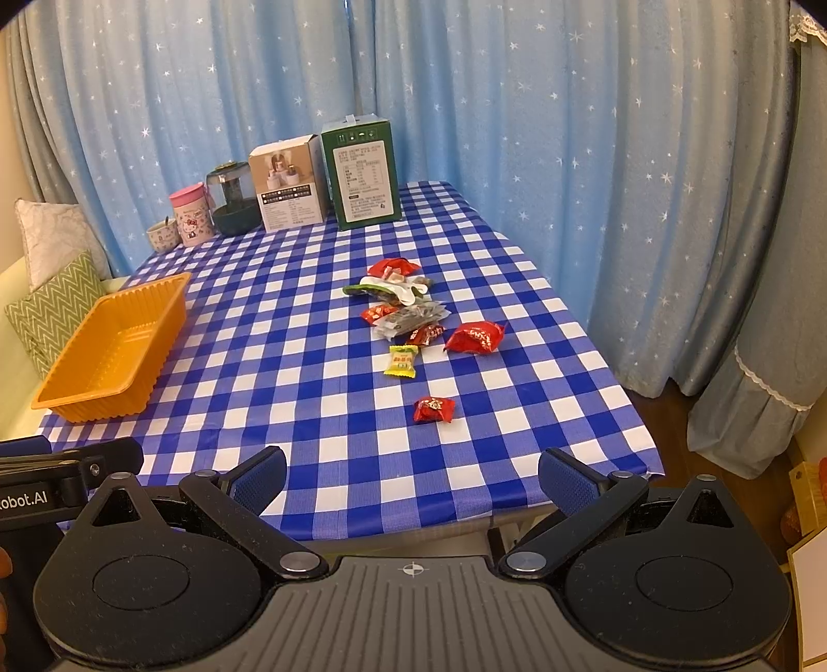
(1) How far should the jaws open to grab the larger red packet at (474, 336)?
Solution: 34 millimeters
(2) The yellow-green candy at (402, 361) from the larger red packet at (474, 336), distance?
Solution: 80 millimeters
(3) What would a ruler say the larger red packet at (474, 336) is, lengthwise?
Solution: 56 millimeters
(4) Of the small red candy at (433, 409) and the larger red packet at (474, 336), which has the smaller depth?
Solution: the small red candy
